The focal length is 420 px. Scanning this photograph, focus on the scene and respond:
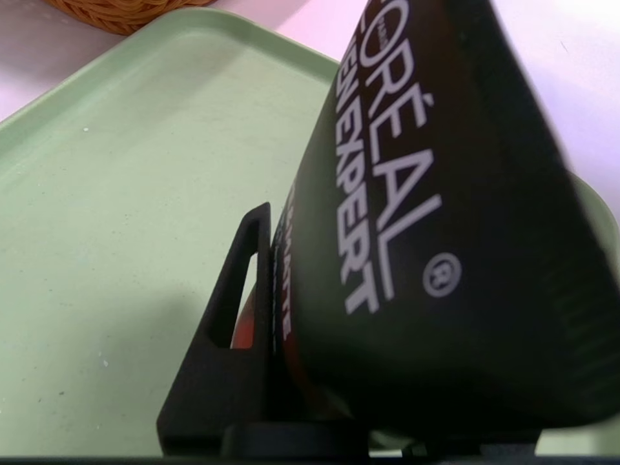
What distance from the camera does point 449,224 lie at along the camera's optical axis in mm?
68

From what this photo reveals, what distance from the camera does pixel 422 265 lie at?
71mm

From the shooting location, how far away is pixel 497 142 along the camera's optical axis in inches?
2.52

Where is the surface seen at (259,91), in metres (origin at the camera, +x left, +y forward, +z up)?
(0.028, 0.229, 0.078)

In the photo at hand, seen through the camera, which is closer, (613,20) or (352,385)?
(352,385)

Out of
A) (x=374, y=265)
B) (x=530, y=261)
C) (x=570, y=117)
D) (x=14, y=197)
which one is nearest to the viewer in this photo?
(x=530, y=261)

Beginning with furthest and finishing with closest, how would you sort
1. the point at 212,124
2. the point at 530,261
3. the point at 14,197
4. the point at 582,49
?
the point at 582,49, the point at 212,124, the point at 14,197, the point at 530,261

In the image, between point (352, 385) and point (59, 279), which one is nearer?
point (352, 385)

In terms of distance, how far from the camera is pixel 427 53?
79 mm

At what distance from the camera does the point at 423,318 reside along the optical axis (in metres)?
0.069

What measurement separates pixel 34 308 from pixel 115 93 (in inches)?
4.50

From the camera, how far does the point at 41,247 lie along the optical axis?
148mm

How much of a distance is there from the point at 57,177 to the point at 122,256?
4.7 centimetres

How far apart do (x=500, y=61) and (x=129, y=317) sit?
0.133m

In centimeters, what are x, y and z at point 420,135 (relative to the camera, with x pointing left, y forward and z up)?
(-2.0, 7.7, 1.8)

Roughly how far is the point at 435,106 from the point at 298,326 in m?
0.058

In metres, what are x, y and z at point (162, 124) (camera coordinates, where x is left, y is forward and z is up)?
(0.071, 0.197, 0.052)

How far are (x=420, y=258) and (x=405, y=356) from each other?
0.017 m

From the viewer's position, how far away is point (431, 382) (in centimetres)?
6.9

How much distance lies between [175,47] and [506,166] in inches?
8.62

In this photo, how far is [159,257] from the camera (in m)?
0.158

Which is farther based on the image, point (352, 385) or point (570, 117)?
point (570, 117)

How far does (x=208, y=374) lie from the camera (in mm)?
105
